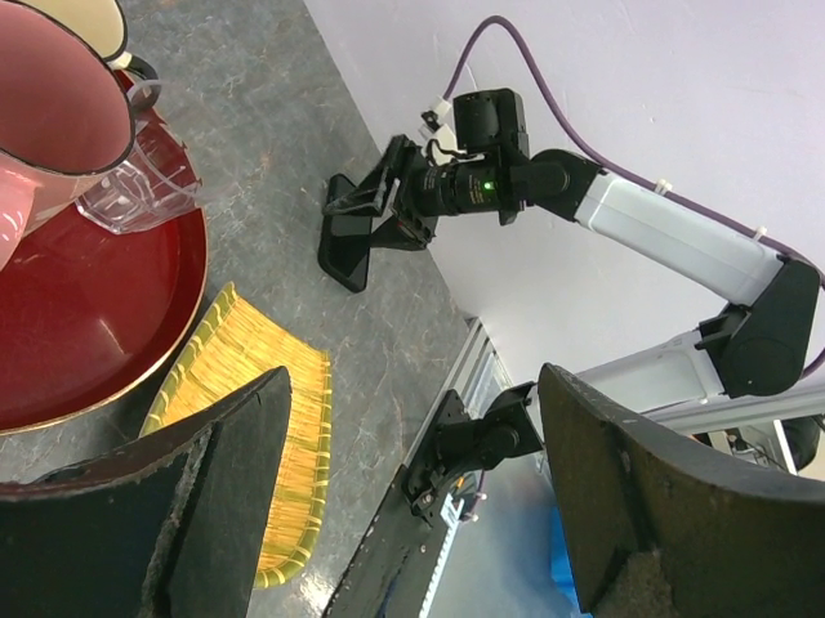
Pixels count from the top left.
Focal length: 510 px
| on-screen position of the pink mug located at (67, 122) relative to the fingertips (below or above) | above |
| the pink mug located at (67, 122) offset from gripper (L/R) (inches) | left by 7.4 |
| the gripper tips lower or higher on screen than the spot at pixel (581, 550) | higher |
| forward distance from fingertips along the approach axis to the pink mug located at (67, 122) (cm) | 16.9 |
